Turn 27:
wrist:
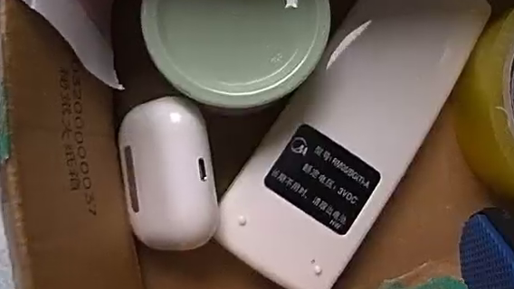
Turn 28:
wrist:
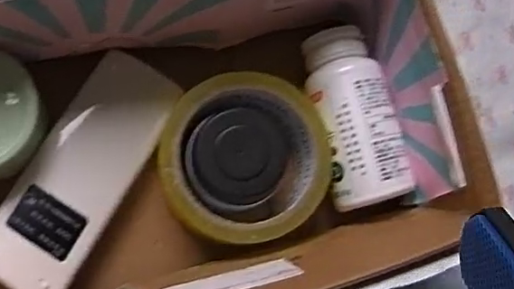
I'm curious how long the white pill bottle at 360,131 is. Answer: I make the white pill bottle at 360,131 about 11.1cm.
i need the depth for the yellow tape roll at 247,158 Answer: Looks like 30.5cm.
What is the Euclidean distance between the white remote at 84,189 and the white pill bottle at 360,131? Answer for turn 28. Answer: 16.4cm
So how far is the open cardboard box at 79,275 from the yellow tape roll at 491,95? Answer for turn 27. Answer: Straight line: 17.0cm.
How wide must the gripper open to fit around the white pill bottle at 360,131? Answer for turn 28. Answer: Around 4.4cm across.
